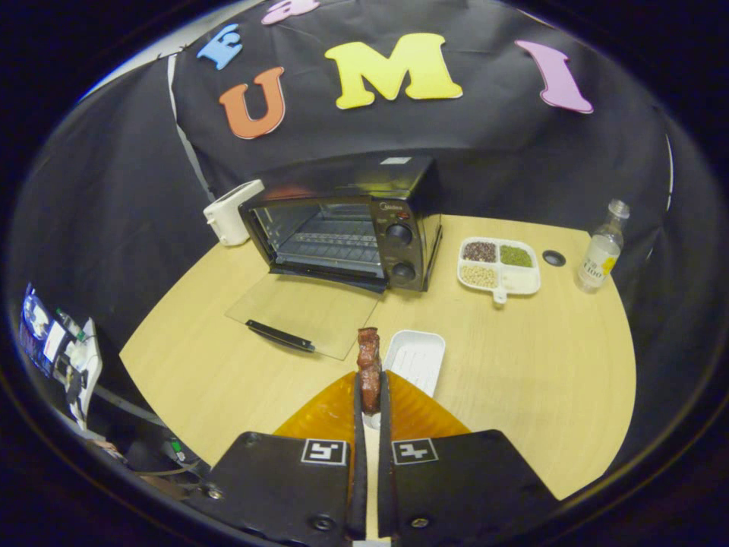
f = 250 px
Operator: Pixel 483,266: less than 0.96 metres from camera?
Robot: Yes.
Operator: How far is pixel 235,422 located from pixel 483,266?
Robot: Approximately 0.536 metres.
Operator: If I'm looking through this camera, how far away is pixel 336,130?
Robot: Approximately 0.620 metres.
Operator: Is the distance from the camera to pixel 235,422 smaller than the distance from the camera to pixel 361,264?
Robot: Yes.
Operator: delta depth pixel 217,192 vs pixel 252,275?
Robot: Approximately 0.356 metres.
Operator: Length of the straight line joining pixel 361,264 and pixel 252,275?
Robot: Approximately 0.311 metres.
